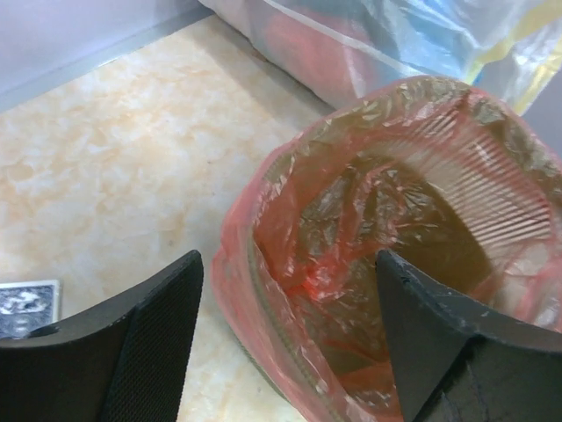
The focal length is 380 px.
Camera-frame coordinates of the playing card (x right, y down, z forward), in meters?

(-0.283, 0.098, 0.400)

